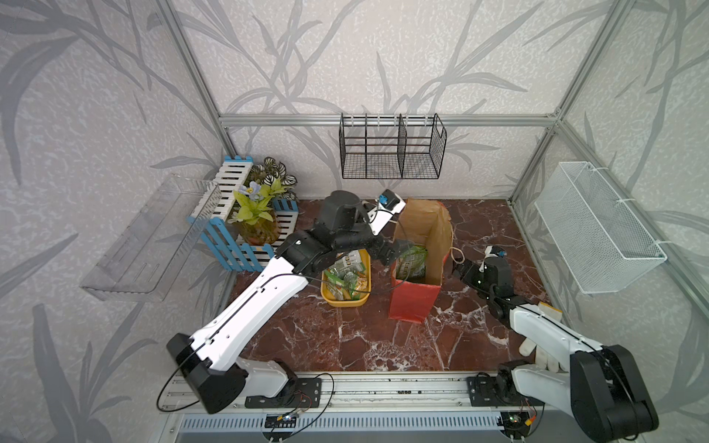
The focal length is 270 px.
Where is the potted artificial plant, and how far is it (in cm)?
(256, 213), 85.1 cm
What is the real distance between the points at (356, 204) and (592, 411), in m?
0.49
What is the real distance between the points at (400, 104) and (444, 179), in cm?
40.9
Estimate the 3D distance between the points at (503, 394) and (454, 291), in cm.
32.9
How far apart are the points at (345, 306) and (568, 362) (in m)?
0.62
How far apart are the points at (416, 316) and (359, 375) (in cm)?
23.9
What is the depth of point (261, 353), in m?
0.82
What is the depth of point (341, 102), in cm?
94.0
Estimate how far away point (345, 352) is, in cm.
82.5
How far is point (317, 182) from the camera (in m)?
1.22
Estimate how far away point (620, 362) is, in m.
0.43
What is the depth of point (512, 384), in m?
0.65
